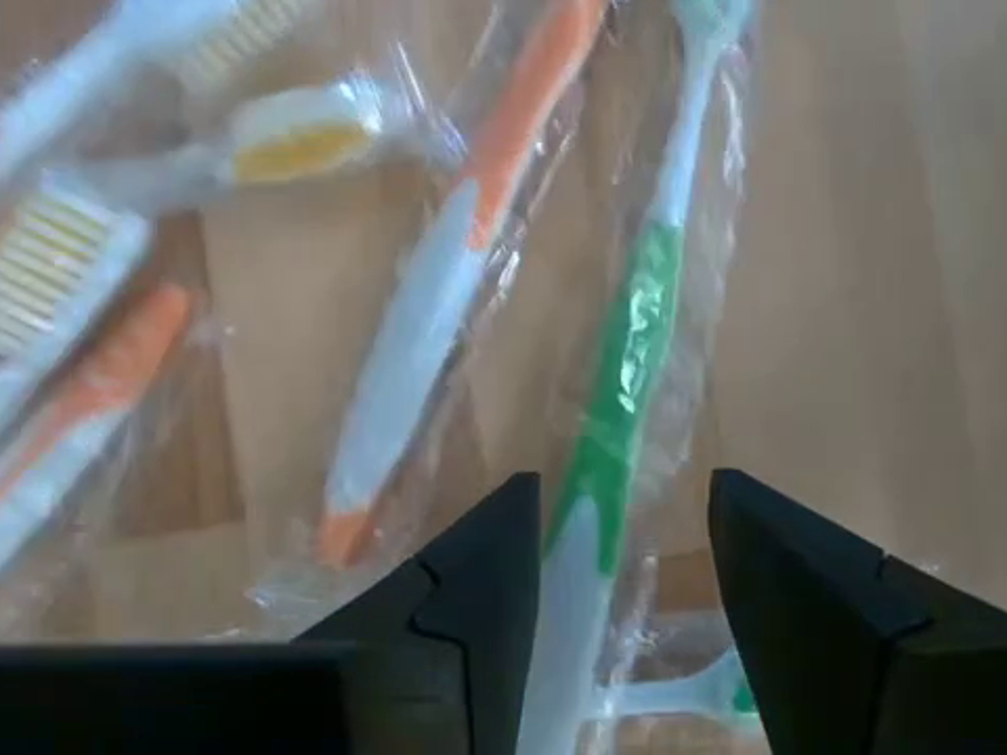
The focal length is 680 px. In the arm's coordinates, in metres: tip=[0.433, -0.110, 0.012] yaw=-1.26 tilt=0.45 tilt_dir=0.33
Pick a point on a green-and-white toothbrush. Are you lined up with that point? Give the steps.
Green-and-white toothbrush: at (626, 378)
Spot straight below the gripper: (630, 487)
Offset right in the picture ≈ -0.001 m
Offset up in the picture ≈ 0.019 m
Picture right, in the arm's axes = (cos(yaw), sin(yaw)) = (cos(-1.26), sin(-1.26)) = (0.306, -0.952)
Picture up, in the arm's axes = (-sin(yaw), cos(yaw)) = (0.952, 0.306)
Move = offset right × picture right + offset up × picture up = -0.001 × (0.306, -0.952) + 0.019 × (0.952, 0.306) = (0.018, 0.007) m
Goal = tip + move = (0.433, -0.110) + (0.018, 0.007) = (0.451, -0.103) m
Distance to move = √(0.018² + 0.007²) = 0.019 m
Lined up (within 0.02 m)? 0.019 < 0.02, so yes
